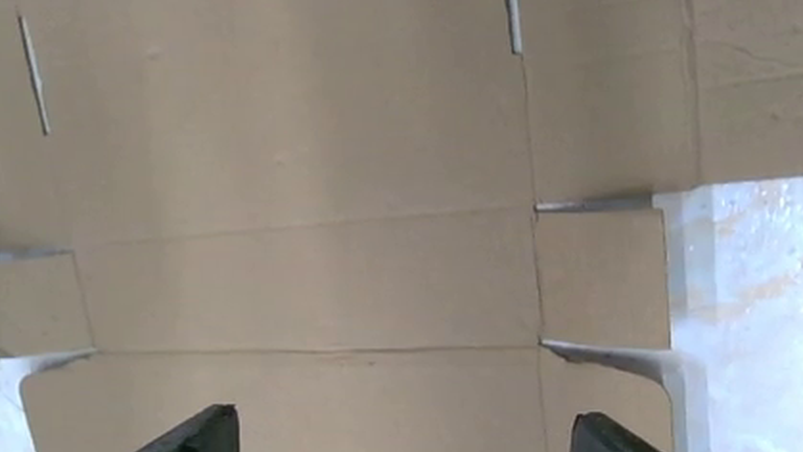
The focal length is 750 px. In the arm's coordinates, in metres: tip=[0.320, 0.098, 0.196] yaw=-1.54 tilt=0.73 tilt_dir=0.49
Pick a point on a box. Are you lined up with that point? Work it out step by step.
Box: pixel (357, 295)
Going straight down, the gripper lands at: (563, 275)
Offset right in the image ≈ -0.097 m
Offset up in the image ≈ -0.017 m
Image right, in the arm's axes = (cos(yaw), sin(yaw)) = (cos(-1.54), sin(-1.54)) = (0.031, -1.000)
Image up, in the arm's axes = (-sin(yaw), cos(yaw)) = (1.000, 0.031)
Move = offset right × image right + offset up × image up = -0.097 × (0.031, -1.000) + (-0.017) × (1.000, 0.031) = (-0.020, 0.096) m
Goal = tip + move = (0.320, 0.098) + (-0.020, 0.096) = (0.300, 0.194) m
Distance to move = √((-0.020)² + 0.096²) = 0.098 m
Lined up (within 0.02 m)? 0.098 ≥ 0.02, so no
